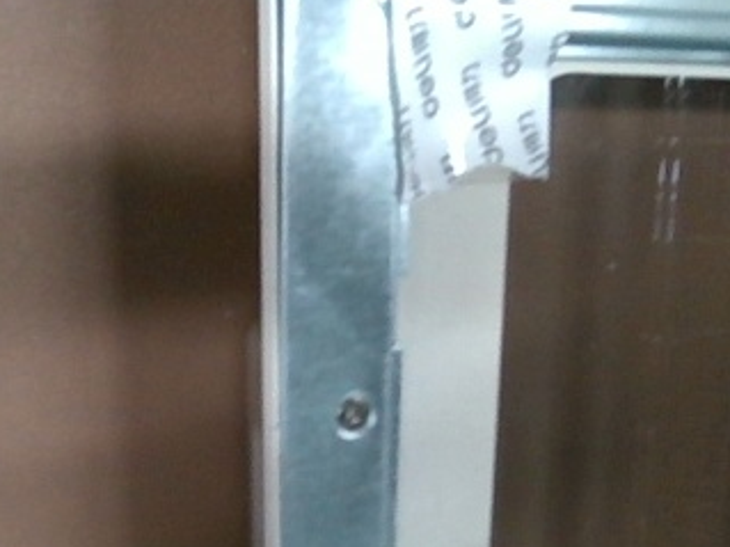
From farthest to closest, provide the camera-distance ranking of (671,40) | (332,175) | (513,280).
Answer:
(513,280) > (671,40) > (332,175)

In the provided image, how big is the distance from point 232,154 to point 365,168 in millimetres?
45

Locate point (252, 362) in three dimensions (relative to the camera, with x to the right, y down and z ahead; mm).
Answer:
(-22, 17, 169)

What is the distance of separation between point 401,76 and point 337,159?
0.015 metres

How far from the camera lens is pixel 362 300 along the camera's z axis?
128 mm

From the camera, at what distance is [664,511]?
0.731ft

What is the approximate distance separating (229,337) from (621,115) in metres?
0.099

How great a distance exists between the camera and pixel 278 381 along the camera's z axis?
0.125 m

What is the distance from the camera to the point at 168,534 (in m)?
0.165

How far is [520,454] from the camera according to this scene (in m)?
0.200

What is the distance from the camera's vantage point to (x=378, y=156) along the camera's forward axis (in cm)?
12.7

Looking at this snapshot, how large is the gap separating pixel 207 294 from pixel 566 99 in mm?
87

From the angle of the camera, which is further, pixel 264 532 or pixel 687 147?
pixel 687 147

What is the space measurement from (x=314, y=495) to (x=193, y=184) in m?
0.063

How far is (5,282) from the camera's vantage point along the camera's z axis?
0.146 meters

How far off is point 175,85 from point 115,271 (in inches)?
1.36

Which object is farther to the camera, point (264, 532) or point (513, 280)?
point (513, 280)

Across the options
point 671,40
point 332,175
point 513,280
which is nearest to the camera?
point 332,175

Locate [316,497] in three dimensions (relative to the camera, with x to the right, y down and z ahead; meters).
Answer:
(-0.007, 0.033, 0.128)

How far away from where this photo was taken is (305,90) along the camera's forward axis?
12.1cm

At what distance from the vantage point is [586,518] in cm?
21.2

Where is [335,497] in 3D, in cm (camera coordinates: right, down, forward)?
(-0.5, 3.3, 13.0)

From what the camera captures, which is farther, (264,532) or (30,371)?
(30,371)
